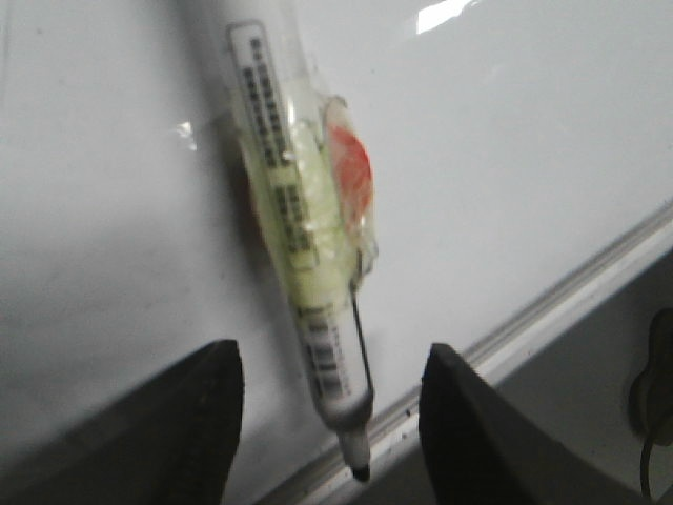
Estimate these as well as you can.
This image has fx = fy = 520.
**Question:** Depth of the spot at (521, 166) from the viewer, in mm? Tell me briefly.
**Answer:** Along the camera's viewing axis, the spot at (521, 166) is 164 millimetres out.

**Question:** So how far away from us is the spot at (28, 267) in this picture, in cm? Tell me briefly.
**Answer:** The camera sees the spot at (28, 267) at a depth of 9.6 centimetres.

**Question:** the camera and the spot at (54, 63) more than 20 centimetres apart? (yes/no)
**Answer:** no

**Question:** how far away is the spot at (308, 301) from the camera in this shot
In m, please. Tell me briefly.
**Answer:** From where the picture was taken, the spot at (308, 301) is about 0.104 metres away.

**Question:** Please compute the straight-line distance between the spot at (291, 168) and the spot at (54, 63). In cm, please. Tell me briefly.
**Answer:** Straight-line distance, the spot at (291, 168) to the spot at (54, 63): 4.4 centimetres.

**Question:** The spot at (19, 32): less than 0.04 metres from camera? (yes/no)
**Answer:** no

